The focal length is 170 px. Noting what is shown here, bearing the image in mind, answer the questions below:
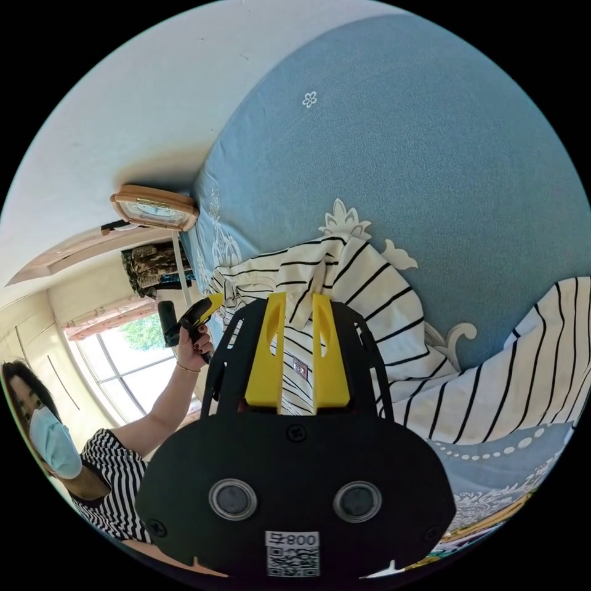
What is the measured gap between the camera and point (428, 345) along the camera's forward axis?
0.13 meters

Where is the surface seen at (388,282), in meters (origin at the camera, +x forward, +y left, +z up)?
(0.137, -0.084, 0.017)

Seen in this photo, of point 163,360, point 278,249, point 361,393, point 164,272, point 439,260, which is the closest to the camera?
point 361,393

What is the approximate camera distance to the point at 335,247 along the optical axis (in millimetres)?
171

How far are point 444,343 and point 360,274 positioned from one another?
0.345ft

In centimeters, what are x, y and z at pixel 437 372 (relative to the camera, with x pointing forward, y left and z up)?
(11.3, -12.8, -6.3)

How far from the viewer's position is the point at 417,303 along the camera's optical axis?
0.12m

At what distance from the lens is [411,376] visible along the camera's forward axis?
0.13 meters

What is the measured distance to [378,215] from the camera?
13.8cm

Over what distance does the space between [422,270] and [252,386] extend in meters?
0.15

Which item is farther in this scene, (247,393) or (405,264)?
(405,264)

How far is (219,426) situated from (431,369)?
166 mm

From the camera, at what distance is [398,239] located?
13.2cm

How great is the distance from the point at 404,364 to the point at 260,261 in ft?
0.85

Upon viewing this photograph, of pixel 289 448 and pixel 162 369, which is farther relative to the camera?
pixel 162 369

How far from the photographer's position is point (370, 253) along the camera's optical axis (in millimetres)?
143

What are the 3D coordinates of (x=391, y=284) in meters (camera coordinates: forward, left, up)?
(0.136, -0.086, 0.015)

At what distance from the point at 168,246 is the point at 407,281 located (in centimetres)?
251.2

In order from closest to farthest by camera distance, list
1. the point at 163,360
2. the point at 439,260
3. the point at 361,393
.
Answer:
the point at 361,393, the point at 439,260, the point at 163,360

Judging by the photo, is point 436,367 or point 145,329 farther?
point 145,329

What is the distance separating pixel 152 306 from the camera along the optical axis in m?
2.31

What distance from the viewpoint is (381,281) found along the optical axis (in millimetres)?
142

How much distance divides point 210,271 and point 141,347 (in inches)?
125.71
